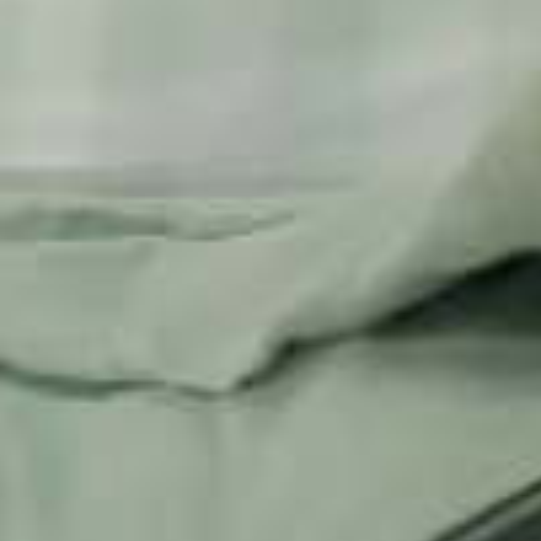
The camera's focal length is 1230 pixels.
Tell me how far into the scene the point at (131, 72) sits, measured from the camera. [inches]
18.5 in.
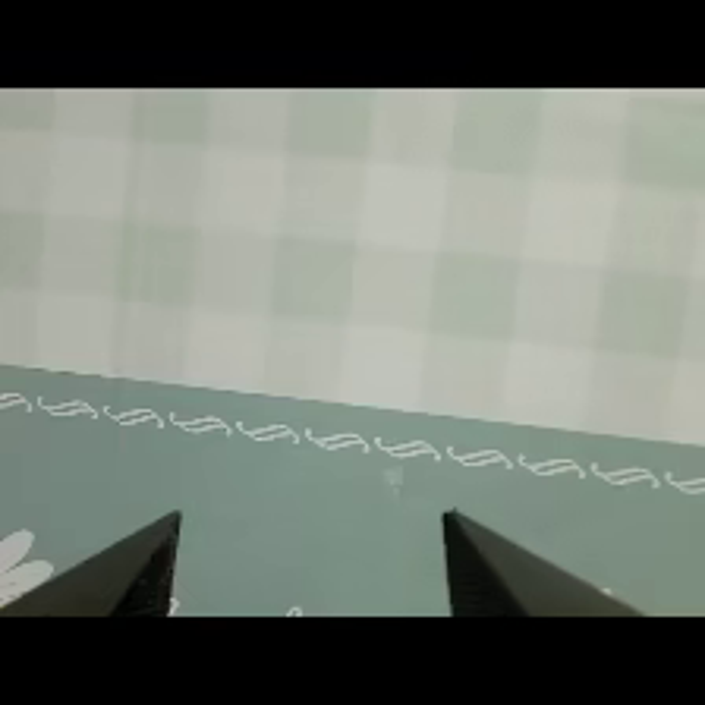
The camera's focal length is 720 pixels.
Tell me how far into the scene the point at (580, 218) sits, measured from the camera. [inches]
13.5 in.
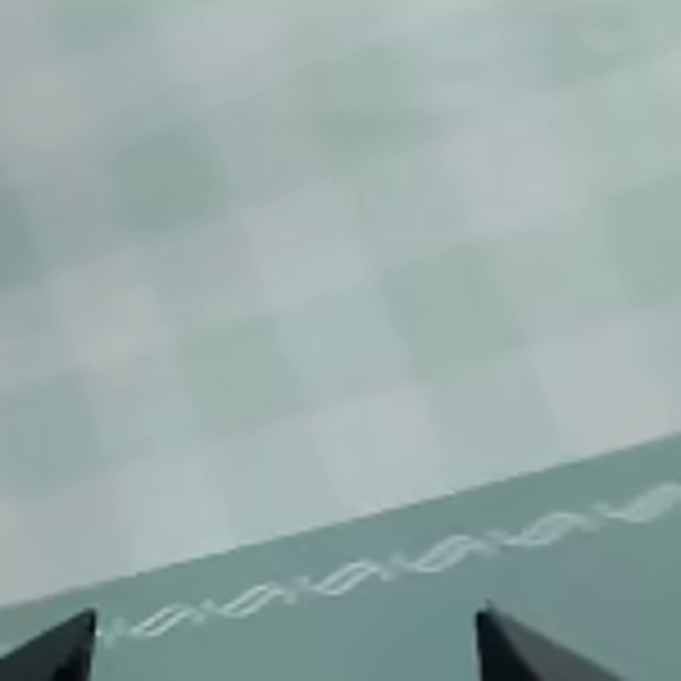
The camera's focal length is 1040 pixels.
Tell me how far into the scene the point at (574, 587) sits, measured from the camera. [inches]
13.3 in.
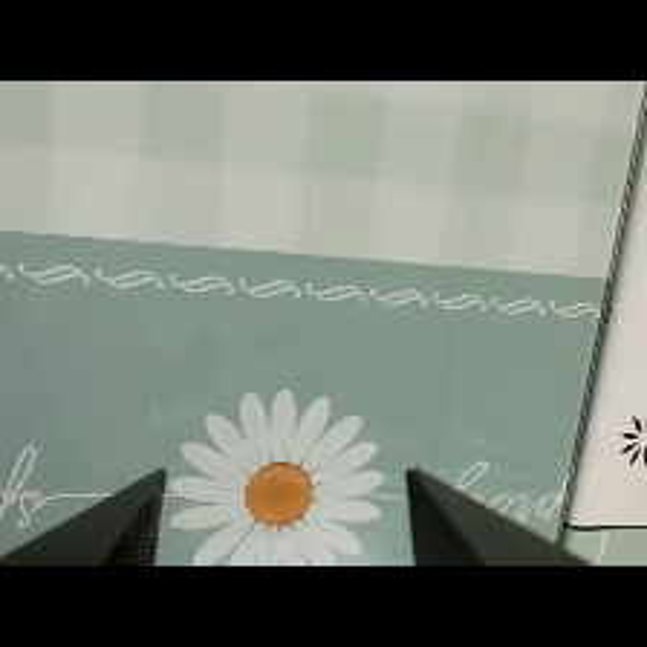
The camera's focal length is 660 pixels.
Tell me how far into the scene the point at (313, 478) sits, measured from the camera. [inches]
14.8 in.
